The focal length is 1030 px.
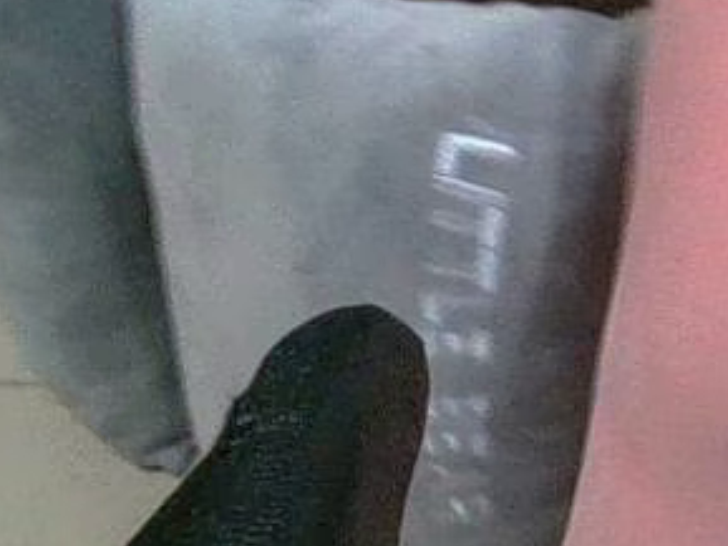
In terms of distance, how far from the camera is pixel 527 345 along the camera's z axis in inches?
13.33

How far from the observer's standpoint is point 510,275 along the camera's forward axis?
1.071 ft

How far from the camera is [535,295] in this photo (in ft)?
1.08

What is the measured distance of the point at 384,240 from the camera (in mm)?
337

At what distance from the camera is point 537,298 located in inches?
12.95

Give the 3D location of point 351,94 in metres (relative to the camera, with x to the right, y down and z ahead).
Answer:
(-0.003, -0.057, 0.336)

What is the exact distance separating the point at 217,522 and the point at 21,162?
1.701 feet

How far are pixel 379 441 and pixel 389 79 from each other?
0.26 metres

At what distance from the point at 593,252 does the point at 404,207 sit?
6.2cm

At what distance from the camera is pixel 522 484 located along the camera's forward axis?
14.59 inches

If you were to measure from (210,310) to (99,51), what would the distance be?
17.0cm

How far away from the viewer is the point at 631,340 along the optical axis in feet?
0.95

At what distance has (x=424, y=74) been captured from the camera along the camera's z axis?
325 millimetres

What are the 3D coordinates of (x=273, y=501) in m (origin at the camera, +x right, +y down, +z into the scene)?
(-0.006, 0.015, 0.069)

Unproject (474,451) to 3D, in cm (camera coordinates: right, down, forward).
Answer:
(4.0, 6.4, 36.3)

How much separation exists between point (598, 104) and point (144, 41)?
0.19 meters

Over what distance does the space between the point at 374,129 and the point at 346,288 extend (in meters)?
0.06

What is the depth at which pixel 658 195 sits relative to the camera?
26.9 cm
